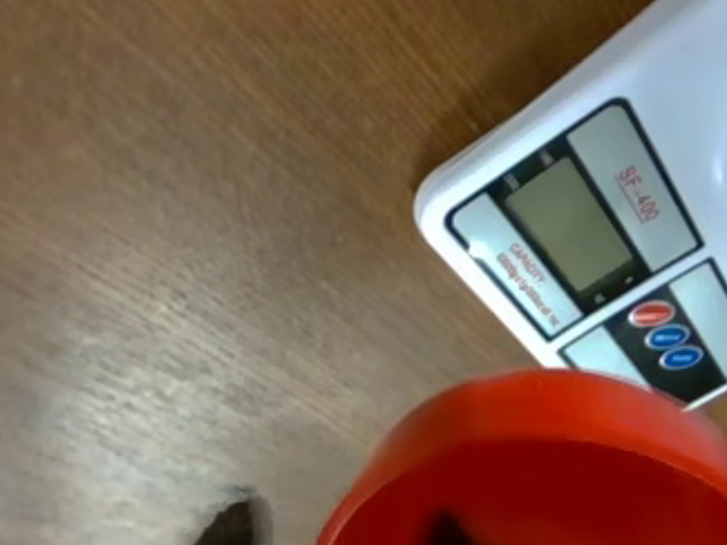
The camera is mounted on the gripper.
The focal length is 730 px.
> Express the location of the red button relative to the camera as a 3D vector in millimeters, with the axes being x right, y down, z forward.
(98, 8, 237)
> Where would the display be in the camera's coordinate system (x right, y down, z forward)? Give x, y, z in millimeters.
(57, -21, 202)
